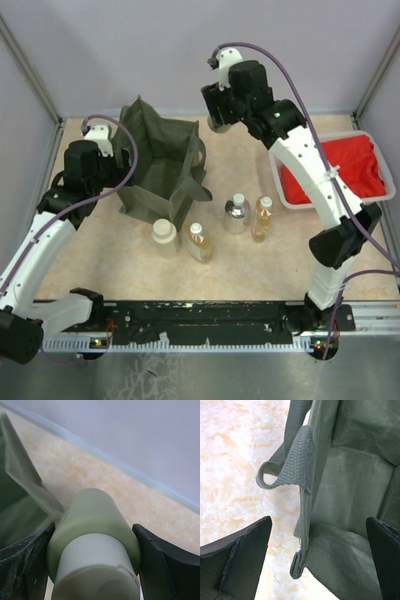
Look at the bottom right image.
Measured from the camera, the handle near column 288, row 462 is four inches away.
